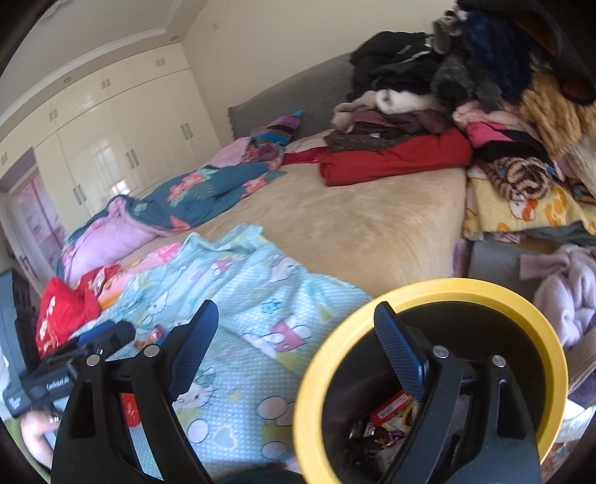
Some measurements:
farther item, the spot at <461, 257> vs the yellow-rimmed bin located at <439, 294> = the spot at <461, 257>
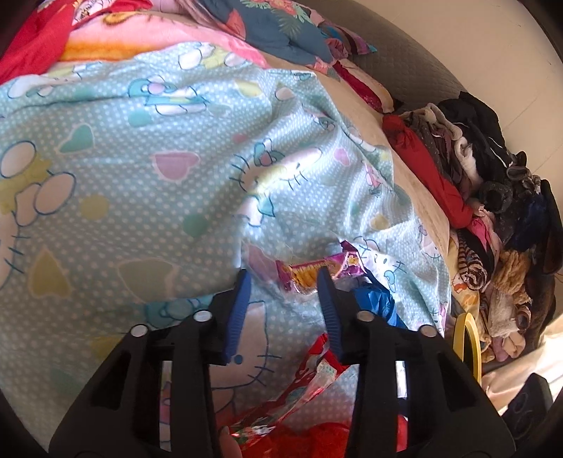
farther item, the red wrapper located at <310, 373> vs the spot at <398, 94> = the spot at <398, 94>
